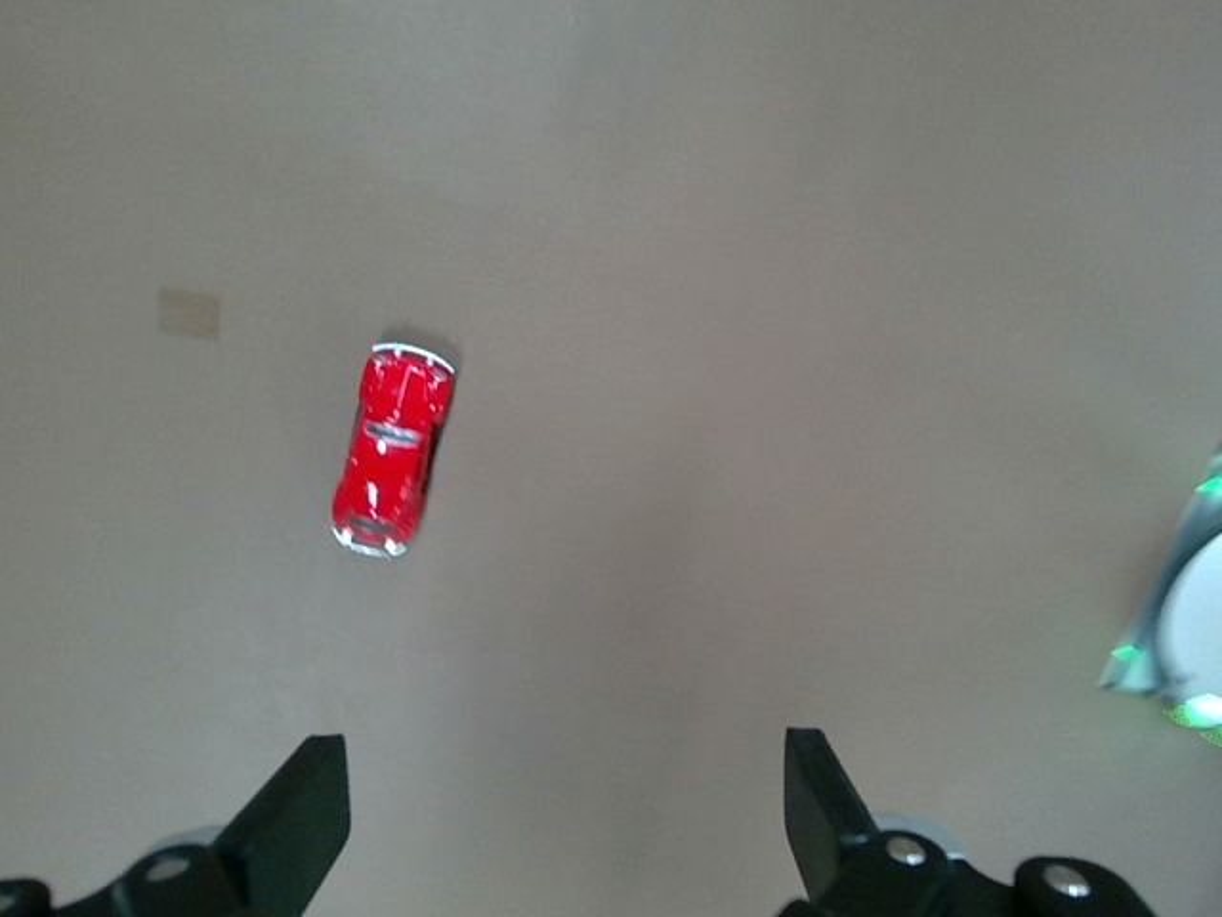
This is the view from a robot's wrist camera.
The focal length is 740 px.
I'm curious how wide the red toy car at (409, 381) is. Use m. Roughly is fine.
0.04

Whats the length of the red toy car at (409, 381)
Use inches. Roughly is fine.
5

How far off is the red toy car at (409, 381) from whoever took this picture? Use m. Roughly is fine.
0.39

